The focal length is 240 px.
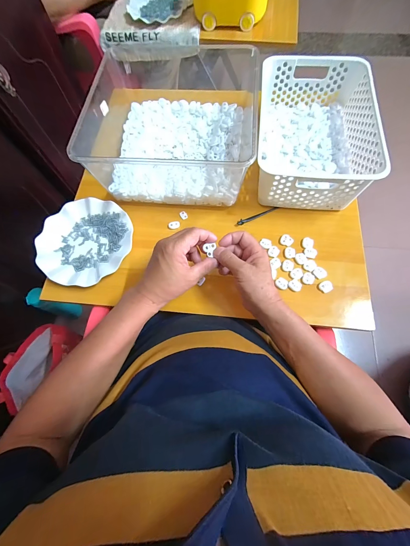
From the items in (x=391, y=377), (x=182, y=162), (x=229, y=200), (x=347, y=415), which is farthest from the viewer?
(x=391, y=377)

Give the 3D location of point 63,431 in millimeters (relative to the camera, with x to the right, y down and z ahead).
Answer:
(-172, 192, 294)

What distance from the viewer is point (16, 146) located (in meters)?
0.702

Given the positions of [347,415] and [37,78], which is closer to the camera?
[347,415]

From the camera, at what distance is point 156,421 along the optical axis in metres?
0.236

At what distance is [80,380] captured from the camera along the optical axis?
0.305 meters

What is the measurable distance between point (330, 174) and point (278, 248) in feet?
0.583

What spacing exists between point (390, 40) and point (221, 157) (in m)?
1.707

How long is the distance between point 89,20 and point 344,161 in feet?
3.113

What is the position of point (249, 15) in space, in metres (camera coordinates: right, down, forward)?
(0.128, -0.738, 0.694)

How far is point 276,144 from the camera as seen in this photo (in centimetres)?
52.2

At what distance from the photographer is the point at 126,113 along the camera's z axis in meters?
0.552

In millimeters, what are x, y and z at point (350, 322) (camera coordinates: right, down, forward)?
(247, 84, 412)

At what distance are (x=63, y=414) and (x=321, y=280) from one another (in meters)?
0.436

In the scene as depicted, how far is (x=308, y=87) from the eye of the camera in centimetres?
53.6

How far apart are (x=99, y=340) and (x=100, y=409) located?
0.316 feet

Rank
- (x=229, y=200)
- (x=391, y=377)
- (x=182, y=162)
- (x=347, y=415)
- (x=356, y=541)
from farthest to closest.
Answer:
(x=391, y=377)
(x=182, y=162)
(x=229, y=200)
(x=347, y=415)
(x=356, y=541)

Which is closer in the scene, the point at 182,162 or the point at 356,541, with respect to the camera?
the point at 356,541

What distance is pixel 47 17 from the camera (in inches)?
28.58

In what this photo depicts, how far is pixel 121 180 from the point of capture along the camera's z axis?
0.493 m

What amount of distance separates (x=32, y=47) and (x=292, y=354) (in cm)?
103.4

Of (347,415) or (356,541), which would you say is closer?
(356,541)

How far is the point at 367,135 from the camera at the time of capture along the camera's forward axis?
1.451 feet
